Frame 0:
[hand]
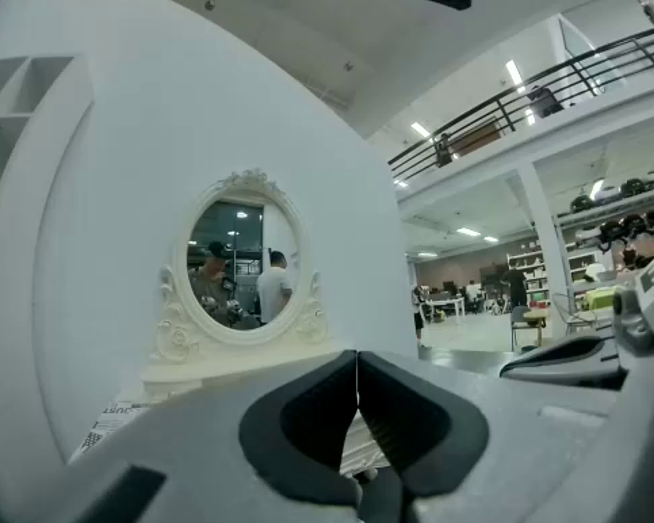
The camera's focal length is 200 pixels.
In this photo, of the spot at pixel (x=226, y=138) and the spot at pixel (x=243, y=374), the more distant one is the spot at pixel (x=226, y=138).
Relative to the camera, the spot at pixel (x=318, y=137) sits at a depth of 1.126 m.
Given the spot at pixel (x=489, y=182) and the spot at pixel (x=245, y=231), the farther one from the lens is the spot at pixel (x=489, y=182).
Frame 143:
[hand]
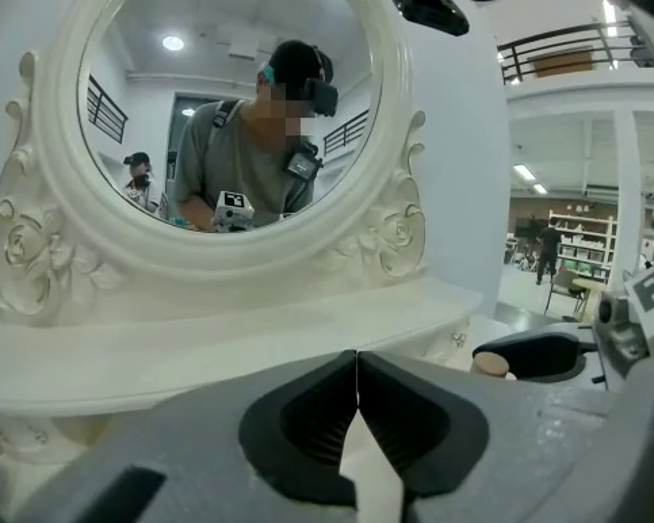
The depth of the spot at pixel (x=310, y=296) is 0.288 m.
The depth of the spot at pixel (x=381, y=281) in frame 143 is 0.334 m.
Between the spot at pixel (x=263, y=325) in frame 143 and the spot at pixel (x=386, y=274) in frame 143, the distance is 0.213 m.
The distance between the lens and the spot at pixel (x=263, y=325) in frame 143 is 0.221 m.
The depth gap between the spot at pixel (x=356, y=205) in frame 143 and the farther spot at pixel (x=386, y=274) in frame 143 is 0.066 m.
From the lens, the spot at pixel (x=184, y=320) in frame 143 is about 0.216 m away.
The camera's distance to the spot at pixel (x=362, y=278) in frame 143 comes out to 0.316 m.
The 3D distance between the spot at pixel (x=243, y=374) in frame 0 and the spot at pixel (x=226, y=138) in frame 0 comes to 0.934 m.
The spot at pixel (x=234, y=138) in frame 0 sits 0.817 m from the camera.
